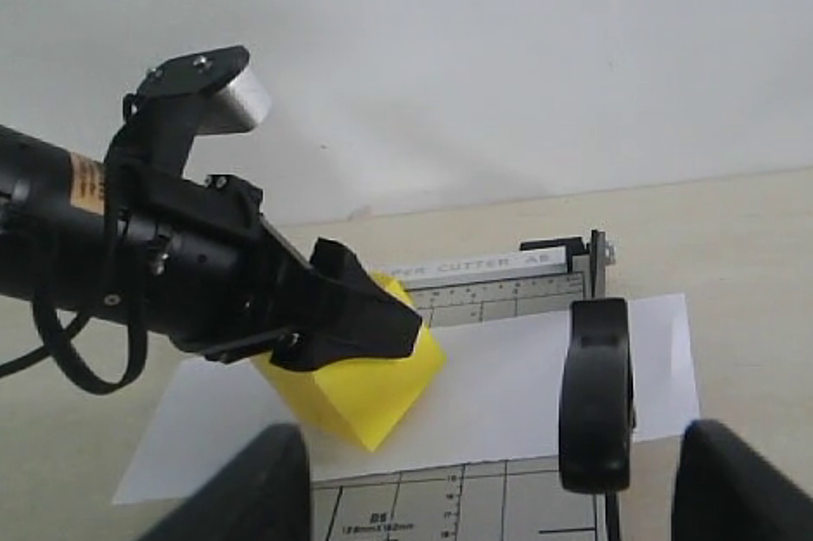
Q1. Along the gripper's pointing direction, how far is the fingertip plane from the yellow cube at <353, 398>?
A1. 24.2 cm.

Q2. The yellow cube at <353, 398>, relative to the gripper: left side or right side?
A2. Left.

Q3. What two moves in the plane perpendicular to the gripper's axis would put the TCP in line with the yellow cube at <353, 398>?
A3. Left: 6.2 cm, then down: 12.7 cm.

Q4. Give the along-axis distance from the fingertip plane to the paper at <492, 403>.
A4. 27.2 cm.

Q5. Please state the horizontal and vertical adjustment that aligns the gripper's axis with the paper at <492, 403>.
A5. Right: 0.2 cm, then down: 14.8 cm.

